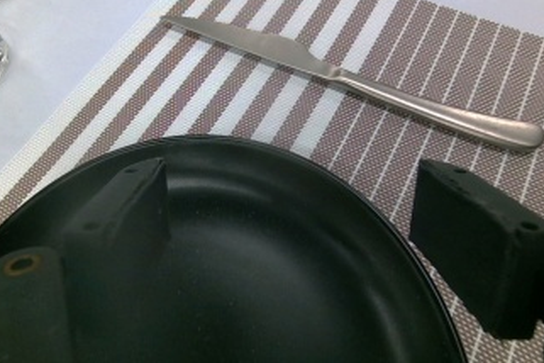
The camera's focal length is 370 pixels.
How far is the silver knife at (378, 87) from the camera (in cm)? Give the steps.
Actual span ≈ 22.6 cm
Endpoints: (173, 15), (539, 143)
Span in pixels = √((539 − 173)² + (143 − 15)²) = 388 px
Depth = focal length × actual span ÷ span in pixels = 370 × 22.6 ÷ 388 = 21.6 cm
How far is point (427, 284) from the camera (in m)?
0.141
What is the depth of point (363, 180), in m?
0.189
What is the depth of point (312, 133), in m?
0.203
